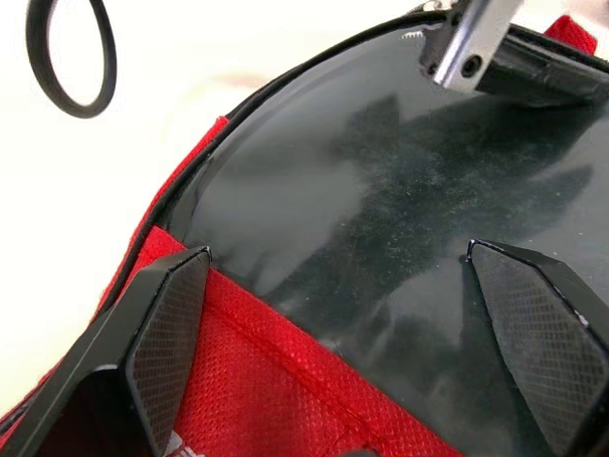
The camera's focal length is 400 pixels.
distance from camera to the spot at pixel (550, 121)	0.136m
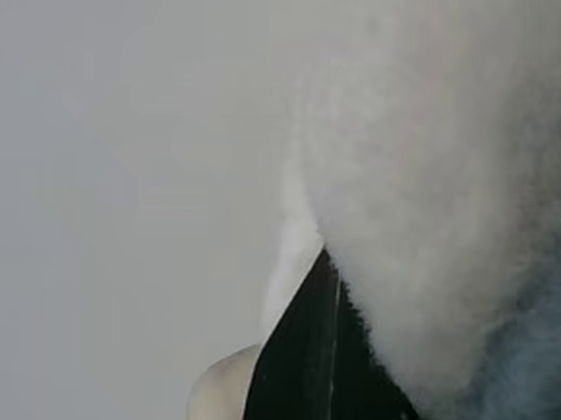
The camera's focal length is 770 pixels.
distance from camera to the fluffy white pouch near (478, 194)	0.059m
